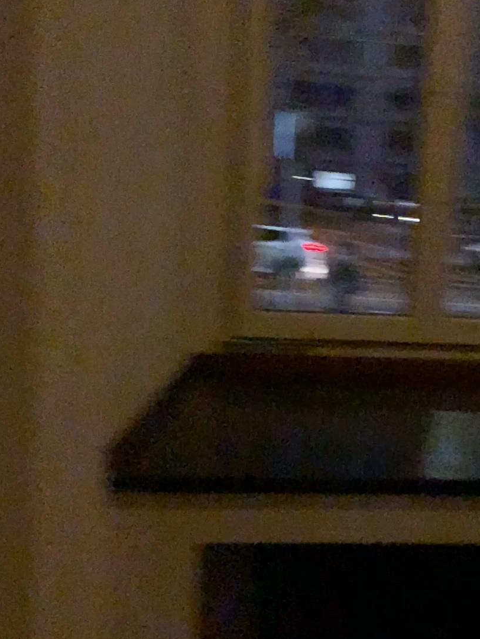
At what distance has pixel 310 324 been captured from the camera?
2673mm

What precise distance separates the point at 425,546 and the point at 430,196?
3.71 ft

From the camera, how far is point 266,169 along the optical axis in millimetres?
2631

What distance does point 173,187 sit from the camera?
2.49 m

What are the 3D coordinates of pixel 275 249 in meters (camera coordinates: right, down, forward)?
(0.10, -0.20, 2.66)

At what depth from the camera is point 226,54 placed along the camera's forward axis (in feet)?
8.44

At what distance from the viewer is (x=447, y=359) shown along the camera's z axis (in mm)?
2693

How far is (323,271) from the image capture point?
8.75 ft

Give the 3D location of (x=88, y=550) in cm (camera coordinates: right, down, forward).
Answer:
(-27, 41, 166)

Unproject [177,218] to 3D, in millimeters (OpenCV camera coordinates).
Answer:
(-163, -266, 2518)

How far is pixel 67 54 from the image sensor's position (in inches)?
53.3

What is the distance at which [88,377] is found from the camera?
1.65 metres

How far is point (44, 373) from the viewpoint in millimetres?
1404

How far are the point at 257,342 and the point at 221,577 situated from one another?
0.84m
